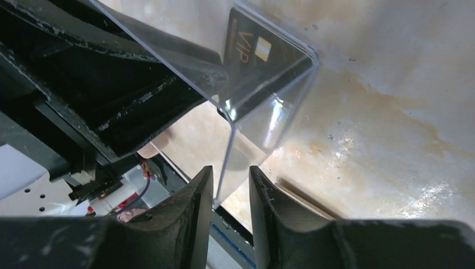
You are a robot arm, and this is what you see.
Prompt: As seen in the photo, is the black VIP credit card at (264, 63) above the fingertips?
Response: yes

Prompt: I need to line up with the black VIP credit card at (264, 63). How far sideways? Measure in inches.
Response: right 0.8 inches

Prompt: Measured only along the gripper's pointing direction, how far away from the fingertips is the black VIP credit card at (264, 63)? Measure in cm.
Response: ~4.2 centimeters

